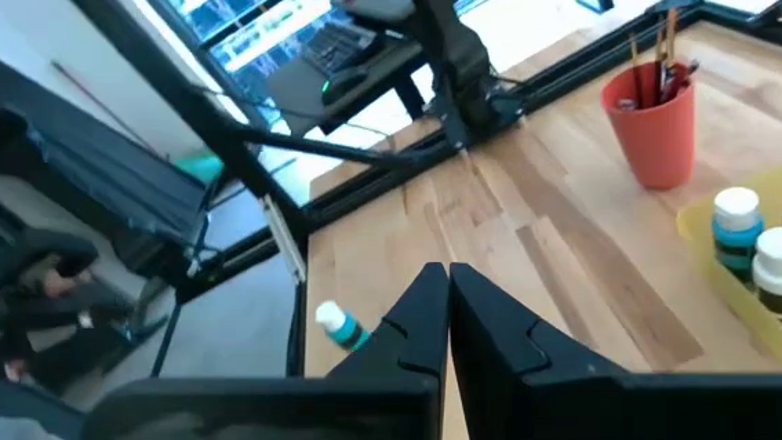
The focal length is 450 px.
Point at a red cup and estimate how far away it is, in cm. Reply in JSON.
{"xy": [654, 130], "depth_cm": 43.0}
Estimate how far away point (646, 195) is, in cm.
50.0
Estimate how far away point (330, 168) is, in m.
0.919
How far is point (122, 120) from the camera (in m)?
3.369
